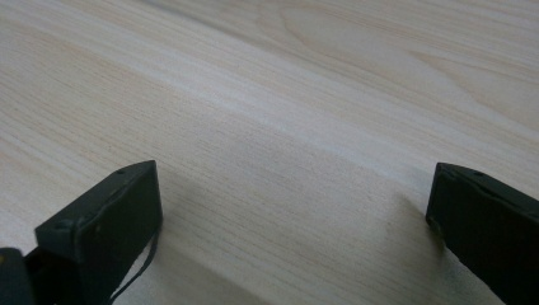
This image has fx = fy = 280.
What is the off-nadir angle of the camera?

27 deg

